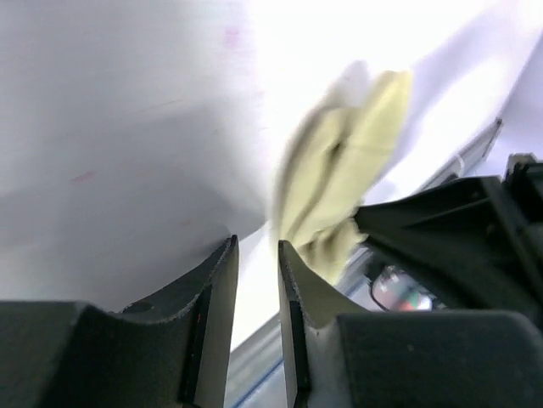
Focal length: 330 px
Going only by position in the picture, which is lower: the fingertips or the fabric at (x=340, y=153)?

The fingertips.

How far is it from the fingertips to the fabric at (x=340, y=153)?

About 2.2 in.

